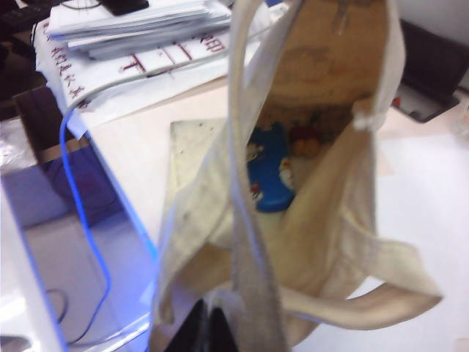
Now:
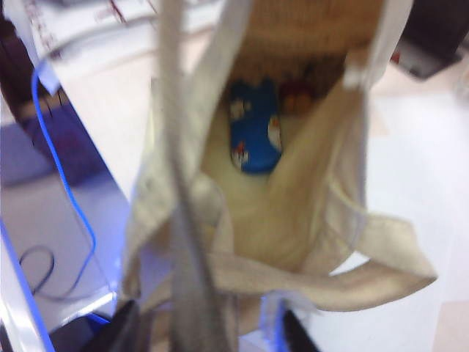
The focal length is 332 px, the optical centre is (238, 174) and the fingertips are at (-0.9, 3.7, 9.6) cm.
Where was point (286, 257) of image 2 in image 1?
[304, 288]
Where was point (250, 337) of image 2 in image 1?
out of view
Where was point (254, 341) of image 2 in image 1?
out of view
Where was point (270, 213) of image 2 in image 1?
[286, 249]
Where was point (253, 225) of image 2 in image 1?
[271, 260]
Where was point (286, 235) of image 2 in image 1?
[303, 269]
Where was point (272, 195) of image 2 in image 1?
[287, 231]
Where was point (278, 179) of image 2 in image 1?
[293, 216]
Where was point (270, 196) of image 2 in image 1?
[285, 232]
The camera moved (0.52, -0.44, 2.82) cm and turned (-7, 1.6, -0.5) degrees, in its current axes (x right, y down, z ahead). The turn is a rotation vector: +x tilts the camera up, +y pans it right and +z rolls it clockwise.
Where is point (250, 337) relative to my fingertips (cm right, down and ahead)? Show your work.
Match in image 1: out of view, so can't triangulate
Depth ≈ 29.3 cm
Right of the camera ≈ 1.0 cm
Down from the camera ≈ 14.2 cm
Offset = (right, down, depth) - fingertips = (1.0, 14.2, 29.3) - (-0.9, 3.7, 9.6) = (1.9, 10.5, 19.7) cm
Would the fingertips close on that exact spot? no
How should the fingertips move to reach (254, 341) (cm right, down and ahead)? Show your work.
Match in image 1: out of view, so can't triangulate
Depth ≈ 29.2 cm
Right of the camera ≈ 1.4 cm
Down from the camera ≈ 14.5 cm
Offset = (right, down, depth) - fingertips = (1.4, 14.5, 29.2) - (-0.9, 3.7, 9.6) = (2.3, 10.8, 19.6) cm
Would the fingertips close on that exact spot? no
